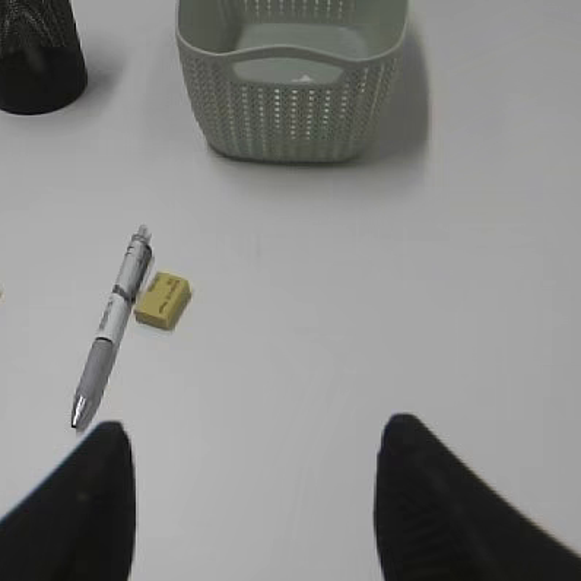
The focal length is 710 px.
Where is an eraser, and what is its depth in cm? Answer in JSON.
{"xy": [162, 299], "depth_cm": 41.1}
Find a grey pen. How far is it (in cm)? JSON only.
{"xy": [114, 323], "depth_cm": 40.4}
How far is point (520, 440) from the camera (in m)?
0.367
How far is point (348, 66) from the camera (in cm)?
42.6
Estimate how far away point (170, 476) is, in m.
0.357
